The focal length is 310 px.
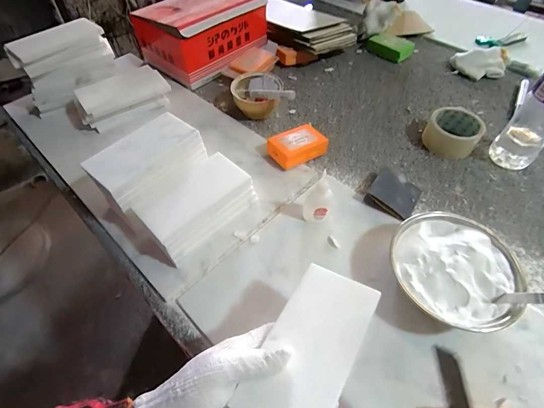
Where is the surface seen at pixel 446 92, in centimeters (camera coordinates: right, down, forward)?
(38.1, -24.3, 67.8)

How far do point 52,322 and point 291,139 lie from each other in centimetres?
129.7

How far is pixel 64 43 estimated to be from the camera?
1.850ft

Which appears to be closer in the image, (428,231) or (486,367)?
(486,367)

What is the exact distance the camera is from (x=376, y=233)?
452mm

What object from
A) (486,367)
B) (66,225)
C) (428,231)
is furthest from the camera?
(66,225)

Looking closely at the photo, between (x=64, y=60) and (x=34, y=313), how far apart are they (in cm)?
113.0

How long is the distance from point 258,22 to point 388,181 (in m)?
0.49

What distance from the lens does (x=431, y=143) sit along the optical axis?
563 mm

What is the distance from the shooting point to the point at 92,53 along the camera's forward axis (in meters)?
0.60

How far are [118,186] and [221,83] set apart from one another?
40.5 cm

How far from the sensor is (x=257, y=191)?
496 millimetres

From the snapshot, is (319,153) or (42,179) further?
(42,179)

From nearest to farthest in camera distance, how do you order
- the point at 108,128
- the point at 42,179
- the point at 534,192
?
the point at 534,192 → the point at 108,128 → the point at 42,179

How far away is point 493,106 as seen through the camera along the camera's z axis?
64.9 centimetres

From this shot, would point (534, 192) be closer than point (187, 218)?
No

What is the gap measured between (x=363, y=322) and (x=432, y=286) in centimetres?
12.4

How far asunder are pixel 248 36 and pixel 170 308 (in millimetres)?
614

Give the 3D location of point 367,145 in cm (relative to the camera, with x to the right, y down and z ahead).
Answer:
(17.9, -10.8, 57.8)

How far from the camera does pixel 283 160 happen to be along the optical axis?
1.686 feet

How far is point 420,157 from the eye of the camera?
0.56m

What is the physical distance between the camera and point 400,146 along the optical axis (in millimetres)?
577

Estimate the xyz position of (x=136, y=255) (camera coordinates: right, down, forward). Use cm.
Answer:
(-19.3, 7.3, 44.1)
